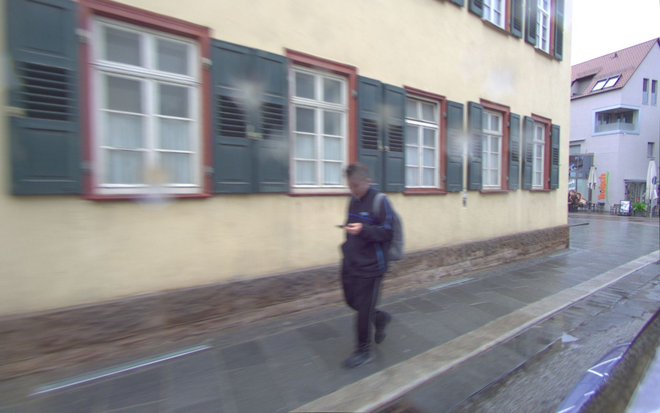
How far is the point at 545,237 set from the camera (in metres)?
7.99

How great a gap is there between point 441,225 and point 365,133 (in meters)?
2.20

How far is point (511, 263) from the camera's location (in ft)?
23.0

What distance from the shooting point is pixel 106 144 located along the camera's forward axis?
3.08m

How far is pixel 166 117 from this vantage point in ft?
10.9

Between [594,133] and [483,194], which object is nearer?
[483,194]

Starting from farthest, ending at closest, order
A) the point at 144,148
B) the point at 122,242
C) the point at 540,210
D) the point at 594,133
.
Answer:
the point at 594,133
the point at 540,210
the point at 144,148
the point at 122,242

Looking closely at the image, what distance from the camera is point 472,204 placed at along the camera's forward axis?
628 centimetres

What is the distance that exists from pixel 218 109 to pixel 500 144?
5973 mm

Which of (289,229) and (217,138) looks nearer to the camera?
(217,138)

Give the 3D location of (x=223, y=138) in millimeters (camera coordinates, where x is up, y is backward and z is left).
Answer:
(628, -3467, 1039)

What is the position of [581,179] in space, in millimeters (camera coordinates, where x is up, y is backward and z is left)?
(2234, -33606, -25201)

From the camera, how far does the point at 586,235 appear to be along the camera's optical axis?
11943 millimetres

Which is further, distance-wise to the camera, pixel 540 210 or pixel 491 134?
pixel 540 210

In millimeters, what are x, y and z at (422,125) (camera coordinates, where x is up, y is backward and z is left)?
(1203, -5542, -1577)

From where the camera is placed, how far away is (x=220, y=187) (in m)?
3.47

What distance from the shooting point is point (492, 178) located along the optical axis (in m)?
6.94

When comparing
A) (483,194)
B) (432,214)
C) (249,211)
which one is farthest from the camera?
(483,194)

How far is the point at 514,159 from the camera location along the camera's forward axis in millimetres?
7083

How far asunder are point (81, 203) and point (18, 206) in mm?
390

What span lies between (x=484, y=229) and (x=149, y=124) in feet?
19.3

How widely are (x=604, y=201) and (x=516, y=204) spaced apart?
107 ft

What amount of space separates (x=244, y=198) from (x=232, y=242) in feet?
1.52
